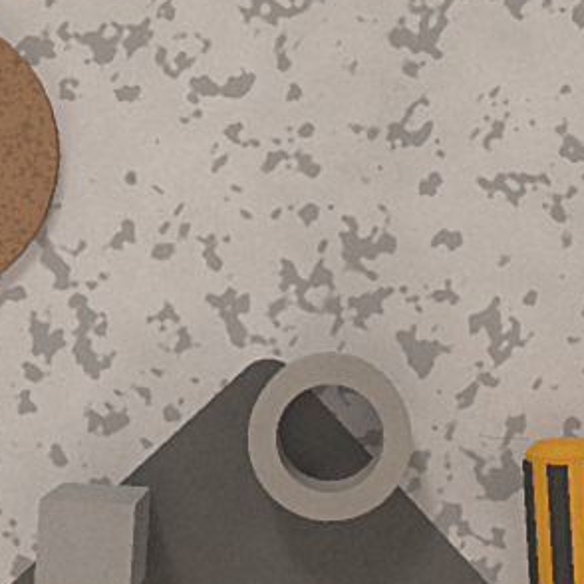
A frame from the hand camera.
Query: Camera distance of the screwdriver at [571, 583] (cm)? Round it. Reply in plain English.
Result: Maybe 32 centimeters.
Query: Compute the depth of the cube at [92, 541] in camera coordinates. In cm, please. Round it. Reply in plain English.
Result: About 33 centimeters.
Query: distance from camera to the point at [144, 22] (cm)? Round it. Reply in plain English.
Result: About 35 centimeters from the camera.
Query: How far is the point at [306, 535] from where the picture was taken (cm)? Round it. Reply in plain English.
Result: I'd estimate 35 centimeters.
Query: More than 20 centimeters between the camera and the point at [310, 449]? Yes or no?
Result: yes
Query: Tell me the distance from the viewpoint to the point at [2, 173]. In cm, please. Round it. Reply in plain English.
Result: Close to 35 centimeters.
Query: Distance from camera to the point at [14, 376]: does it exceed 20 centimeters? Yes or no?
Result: yes
